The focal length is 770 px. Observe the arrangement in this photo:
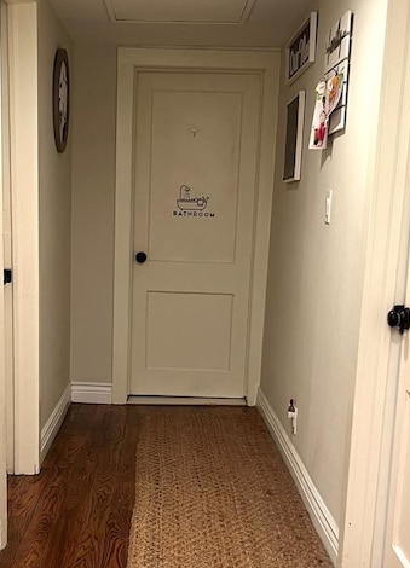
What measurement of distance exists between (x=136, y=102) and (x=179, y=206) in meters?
0.67

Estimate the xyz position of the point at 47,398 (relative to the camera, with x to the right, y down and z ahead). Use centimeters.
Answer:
(-80, 58, 384)

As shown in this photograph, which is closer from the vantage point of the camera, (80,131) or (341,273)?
(341,273)

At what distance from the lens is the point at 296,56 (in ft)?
12.9

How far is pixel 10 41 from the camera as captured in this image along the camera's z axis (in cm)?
321

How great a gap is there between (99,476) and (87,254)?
171cm

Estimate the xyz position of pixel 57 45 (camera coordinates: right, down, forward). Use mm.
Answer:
(-741, -1181, 3954)

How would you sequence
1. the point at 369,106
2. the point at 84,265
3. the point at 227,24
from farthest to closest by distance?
the point at 84,265 > the point at 227,24 > the point at 369,106

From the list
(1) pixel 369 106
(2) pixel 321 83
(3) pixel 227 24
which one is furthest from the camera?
(3) pixel 227 24

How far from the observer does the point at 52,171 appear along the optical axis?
3.89 metres

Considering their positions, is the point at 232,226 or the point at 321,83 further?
the point at 232,226

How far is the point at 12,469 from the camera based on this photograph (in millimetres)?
3405

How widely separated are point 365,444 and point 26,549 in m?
1.26

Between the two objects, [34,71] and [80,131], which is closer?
[34,71]

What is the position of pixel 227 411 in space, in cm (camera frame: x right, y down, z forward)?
(14, 79, 472)

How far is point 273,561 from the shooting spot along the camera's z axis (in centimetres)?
265

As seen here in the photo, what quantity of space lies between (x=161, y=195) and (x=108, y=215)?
0.36 m

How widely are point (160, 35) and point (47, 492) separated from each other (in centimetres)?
252

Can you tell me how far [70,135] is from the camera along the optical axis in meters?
4.66

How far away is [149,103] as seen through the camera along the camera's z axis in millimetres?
4785

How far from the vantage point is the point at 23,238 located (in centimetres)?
335

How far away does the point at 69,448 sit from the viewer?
383 cm

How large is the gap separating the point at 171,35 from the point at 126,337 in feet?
5.70
